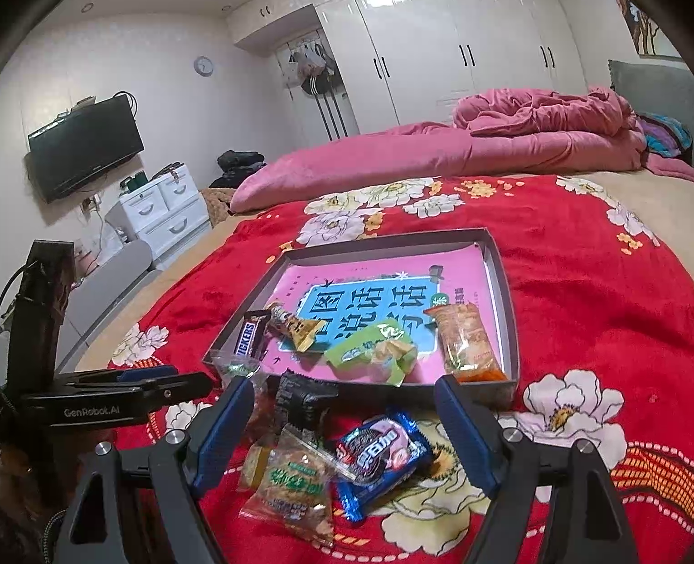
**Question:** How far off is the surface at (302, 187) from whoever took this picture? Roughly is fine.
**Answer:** 29 inches.

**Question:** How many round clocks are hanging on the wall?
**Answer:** Just one

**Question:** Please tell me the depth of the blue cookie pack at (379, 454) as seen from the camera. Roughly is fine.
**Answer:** 6 inches, roughly.

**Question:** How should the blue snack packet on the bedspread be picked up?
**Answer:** Grip it gently by its sides so the contents don't get crushed.

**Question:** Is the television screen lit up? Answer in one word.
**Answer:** No

